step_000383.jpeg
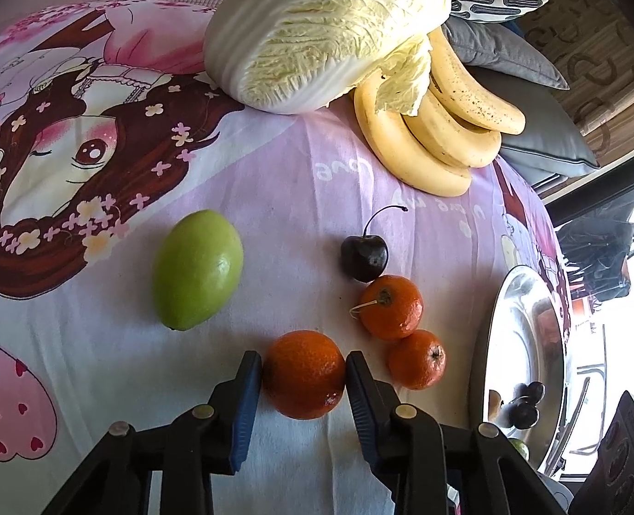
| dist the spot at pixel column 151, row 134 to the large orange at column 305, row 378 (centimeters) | 16.1 |
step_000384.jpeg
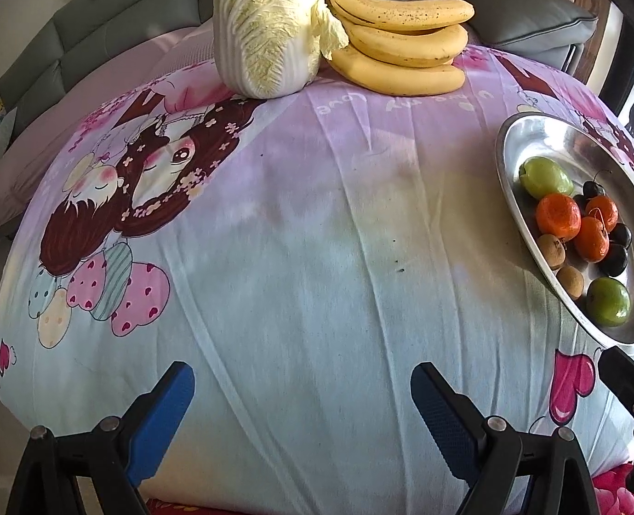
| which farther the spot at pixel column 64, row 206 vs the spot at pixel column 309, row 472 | spot at pixel column 64, row 206 |
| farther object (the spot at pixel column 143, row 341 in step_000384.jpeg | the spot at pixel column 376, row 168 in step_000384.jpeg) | spot at pixel column 376, row 168 in step_000384.jpeg |
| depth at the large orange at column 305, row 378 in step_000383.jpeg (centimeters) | 10.4 |
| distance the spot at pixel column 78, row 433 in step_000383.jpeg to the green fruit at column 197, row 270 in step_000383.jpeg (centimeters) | 9.9 |
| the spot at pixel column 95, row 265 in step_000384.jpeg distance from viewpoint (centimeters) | 21.2 |
